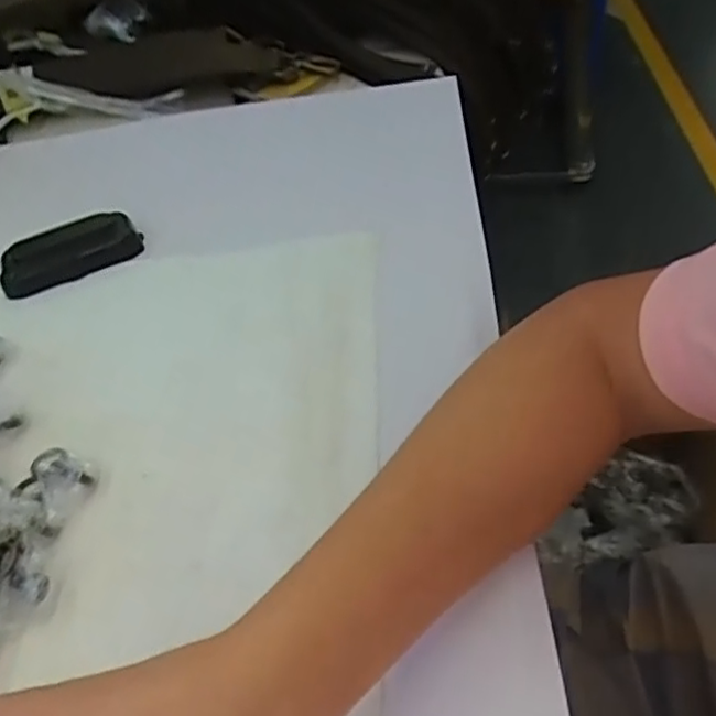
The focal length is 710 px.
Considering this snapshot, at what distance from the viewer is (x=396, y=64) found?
27.87 inches

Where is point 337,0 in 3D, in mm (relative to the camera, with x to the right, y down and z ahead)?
(-21, -367, 732)

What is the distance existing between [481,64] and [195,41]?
34.1 centimetres

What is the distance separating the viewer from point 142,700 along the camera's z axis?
23.1 centimetres

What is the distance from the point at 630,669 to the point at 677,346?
0.25m

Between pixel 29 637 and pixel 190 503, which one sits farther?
pixel 190 503

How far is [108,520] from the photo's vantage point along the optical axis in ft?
1.33

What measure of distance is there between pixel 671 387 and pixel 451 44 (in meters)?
0.59

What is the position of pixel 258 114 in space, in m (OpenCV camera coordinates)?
(-0.094, -0.230, 0.671)

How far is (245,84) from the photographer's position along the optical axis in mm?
694

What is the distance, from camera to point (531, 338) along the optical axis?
364 mm

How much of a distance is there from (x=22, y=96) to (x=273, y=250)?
37.1cm

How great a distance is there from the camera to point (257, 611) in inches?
10.37

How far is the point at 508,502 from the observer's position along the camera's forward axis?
32.4 cm

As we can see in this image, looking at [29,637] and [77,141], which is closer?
[29,637]

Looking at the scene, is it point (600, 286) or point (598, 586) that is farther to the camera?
point (598, 586)

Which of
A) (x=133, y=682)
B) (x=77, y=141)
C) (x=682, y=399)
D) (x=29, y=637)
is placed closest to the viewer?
(x=133, y=682)

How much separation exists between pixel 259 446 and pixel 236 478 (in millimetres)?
23

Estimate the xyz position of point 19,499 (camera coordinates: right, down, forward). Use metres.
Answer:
(-0.188, 0.079, 0.394)

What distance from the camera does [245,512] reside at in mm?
395

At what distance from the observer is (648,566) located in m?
0.48

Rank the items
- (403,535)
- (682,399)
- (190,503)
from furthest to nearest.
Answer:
1. (190,503)
2. (682,399)
3. (403,535)

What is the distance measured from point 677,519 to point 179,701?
2.728ft
